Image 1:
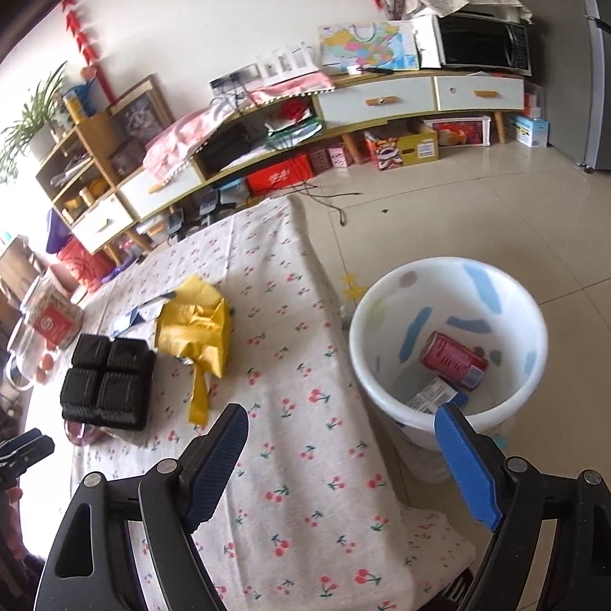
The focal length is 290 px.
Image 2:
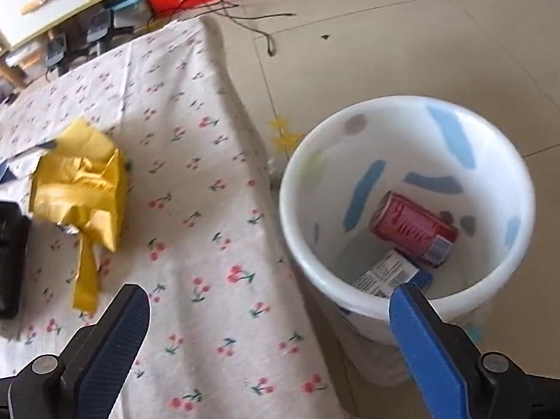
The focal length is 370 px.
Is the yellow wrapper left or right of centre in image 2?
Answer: left
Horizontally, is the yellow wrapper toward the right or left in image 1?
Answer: left
